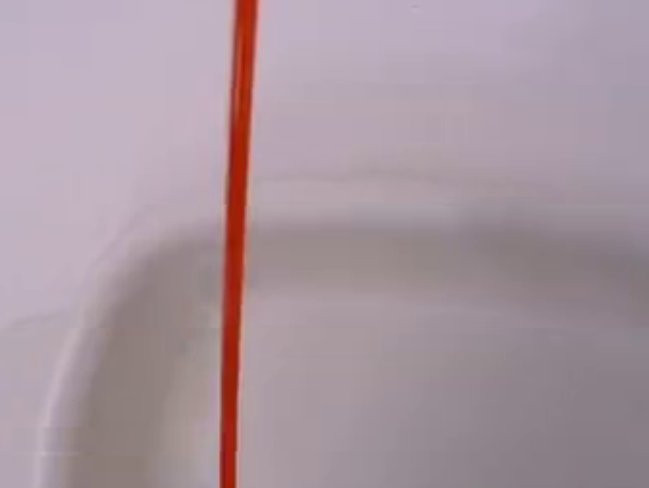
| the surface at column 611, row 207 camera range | 0.201 metres |
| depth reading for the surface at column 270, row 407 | 0.210 metres |
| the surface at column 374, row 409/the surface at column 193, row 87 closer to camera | the surface at column 374, row 409 |
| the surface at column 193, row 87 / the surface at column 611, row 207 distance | 0.127 metres |
